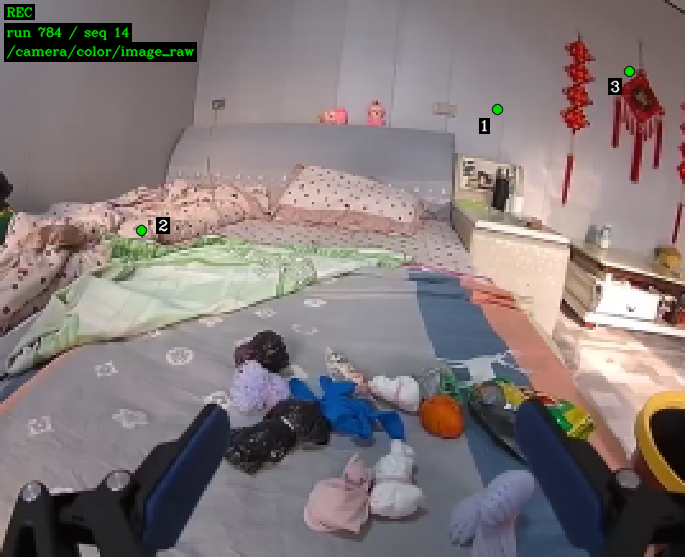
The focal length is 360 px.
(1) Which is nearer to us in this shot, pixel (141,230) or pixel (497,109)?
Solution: pixel (141,230)
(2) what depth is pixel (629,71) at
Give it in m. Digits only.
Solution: 1.77
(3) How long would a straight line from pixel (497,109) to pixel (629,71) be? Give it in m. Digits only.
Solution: 1.31
